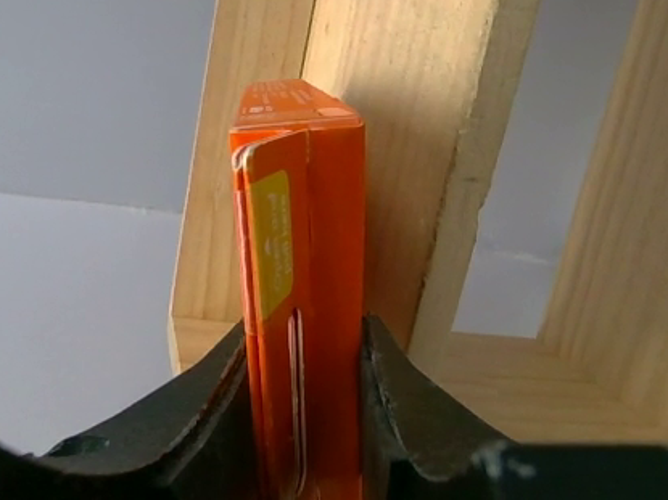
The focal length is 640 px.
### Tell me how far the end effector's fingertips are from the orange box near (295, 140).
5.6cm.

